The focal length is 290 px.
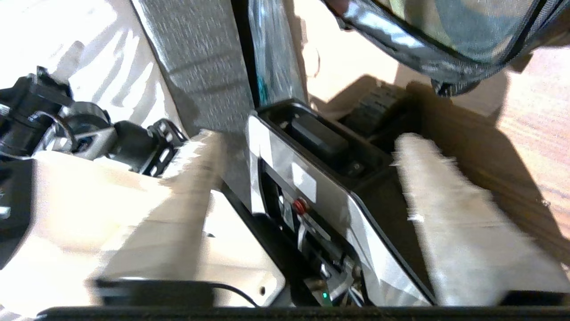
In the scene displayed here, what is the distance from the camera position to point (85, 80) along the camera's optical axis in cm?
61.4

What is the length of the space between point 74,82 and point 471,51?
2.349ft

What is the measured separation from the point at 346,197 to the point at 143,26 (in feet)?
1.93

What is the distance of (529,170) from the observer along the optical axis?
385mm

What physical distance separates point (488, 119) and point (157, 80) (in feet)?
2.21

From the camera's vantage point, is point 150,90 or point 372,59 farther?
point 150,90

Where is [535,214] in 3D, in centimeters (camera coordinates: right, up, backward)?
(35.1, -7.4, -40.4)

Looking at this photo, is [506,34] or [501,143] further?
[501,143]

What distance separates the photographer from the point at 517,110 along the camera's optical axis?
14.45 inches

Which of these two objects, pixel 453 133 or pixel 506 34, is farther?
pixel 453 133

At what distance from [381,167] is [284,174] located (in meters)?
0.16

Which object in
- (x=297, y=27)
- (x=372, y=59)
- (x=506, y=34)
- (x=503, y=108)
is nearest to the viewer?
(x=506, y=34)

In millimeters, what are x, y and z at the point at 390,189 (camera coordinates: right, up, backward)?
(120, -32, -334)

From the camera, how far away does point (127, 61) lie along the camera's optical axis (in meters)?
0.64

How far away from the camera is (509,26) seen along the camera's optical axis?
197 millimetres

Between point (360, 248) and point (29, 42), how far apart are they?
69.4cm

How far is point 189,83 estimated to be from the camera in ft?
2.40

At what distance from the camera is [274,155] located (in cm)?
45.2

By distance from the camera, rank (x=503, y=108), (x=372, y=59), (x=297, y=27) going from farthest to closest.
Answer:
(x=297, y=27) → (x=372, y=59) → (x=503, y=108)

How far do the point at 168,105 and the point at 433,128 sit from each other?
1.993 feet

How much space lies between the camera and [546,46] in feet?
1.04

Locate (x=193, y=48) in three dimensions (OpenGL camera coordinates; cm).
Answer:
(-22.6, 27.4, -69.5)

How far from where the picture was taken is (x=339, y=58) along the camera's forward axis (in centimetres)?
61.1
